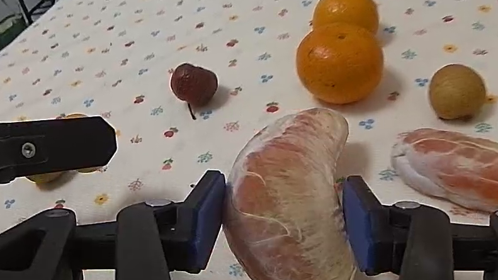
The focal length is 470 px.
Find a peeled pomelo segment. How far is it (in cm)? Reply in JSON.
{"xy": [285, 235], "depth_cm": 11.5}
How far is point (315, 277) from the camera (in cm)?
11.1
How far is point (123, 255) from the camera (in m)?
0.073
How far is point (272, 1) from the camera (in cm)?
36.0
